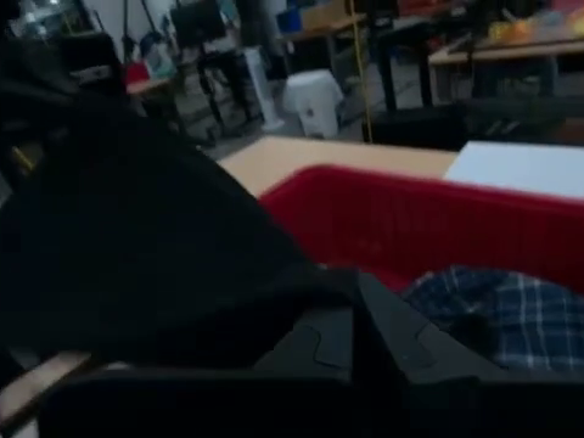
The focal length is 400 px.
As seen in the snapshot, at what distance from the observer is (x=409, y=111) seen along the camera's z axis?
2199 mm

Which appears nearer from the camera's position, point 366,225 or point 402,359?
point 402,359

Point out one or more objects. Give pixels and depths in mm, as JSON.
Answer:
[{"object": "blue-and-white plaid shirt", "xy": [532, 319], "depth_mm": 429}]

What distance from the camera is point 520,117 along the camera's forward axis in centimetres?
212.0

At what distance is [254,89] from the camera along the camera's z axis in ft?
13.968

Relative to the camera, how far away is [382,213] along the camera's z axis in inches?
24.79

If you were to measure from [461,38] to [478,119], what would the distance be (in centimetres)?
53.0

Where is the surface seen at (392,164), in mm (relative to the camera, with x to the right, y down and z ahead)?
(274, -147, 1062)

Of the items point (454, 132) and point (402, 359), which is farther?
point (454, 132)

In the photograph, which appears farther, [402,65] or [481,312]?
[402,65]

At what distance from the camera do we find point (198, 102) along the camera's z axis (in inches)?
178.11

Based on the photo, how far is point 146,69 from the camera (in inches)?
164.81

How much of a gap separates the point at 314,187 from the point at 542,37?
6.414 feet

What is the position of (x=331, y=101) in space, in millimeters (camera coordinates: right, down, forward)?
(353, -1034, 3473)

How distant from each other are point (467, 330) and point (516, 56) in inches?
78.30

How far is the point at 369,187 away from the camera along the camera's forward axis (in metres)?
0.628

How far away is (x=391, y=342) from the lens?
2.63 inches

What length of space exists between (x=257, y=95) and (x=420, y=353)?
428.7 centimetres
